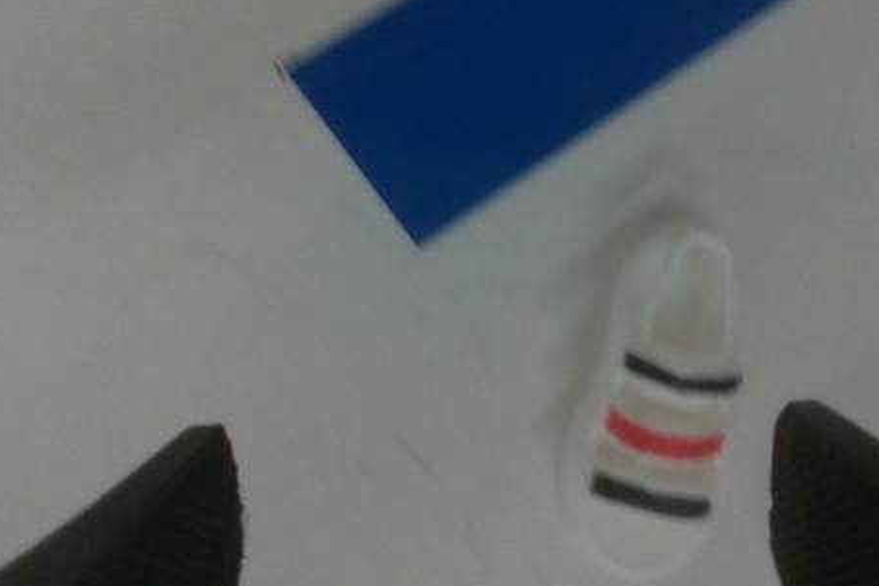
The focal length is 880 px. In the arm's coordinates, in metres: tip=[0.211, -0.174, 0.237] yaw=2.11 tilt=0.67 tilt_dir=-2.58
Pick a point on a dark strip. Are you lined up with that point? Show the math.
Dark strip: at (672, 505)
Going straight down, the gripper lands at: (522, 494)
Gap right in the image ~ 0.048 m
Gap up in the image ~ -0.007 m
Image right, in the arm's axes = (cos(yaw), sin(yaw)) = (cos(2.11), sin(2.11)) = (-0.513, 0.858)
Image up, in the arm's axes = (-sin(yaw), cos(yaw)) = (-0.858, -0.513)
Move = gap right * image right + gap up * image up = 0.048 * (-0.513, 0.858) + (-0.007) * (-0.858, -0.513) = (-0.019, 0.045) m
Goal = tip + move = (0.211, -0.174) + (-0.019, 0.045) = (0.192, -0.129) m
Length of the move = sqrt((-0.019)**2 + 0.045**2) = 0.049 m
Lined up (within 0.02 m)? 0.049 >= 0.02, so no
